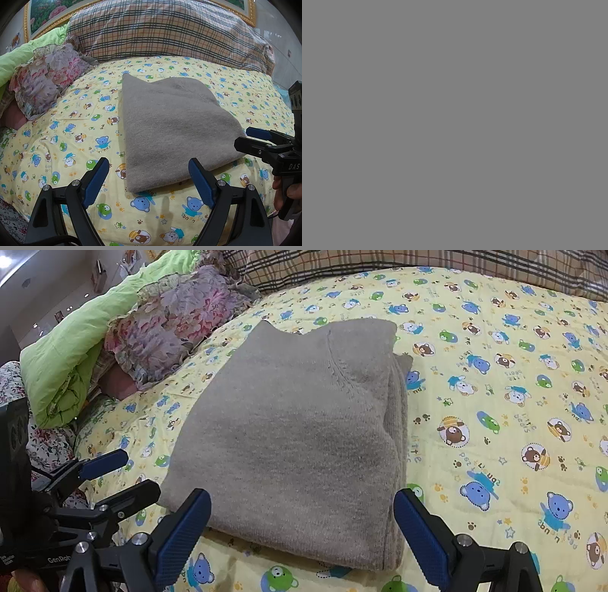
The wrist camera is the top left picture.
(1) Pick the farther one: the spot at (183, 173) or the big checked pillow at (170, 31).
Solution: The big checked pillow at (170, 31)
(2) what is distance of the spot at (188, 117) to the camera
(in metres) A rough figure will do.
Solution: Approximately 0.20 metres
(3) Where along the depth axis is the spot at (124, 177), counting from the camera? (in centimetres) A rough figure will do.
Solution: Approximately 19 centimetres
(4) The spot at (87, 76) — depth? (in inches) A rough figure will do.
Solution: Approximately 18 inches
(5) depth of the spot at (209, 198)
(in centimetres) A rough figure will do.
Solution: Approximately 6 centimetres
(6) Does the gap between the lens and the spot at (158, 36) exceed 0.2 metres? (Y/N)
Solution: Y
